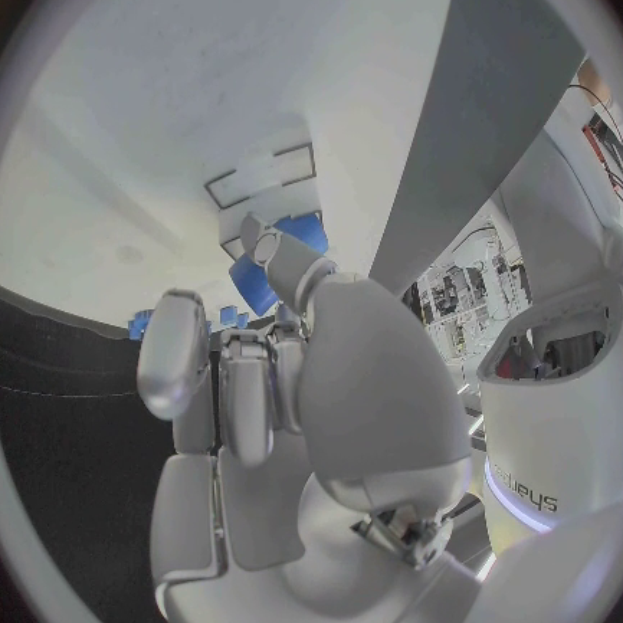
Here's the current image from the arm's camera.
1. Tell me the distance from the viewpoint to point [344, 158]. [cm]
9.6cm
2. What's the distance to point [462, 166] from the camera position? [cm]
10.4cm
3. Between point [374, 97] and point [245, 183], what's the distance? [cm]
7.1cm
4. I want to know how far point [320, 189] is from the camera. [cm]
11.4cm
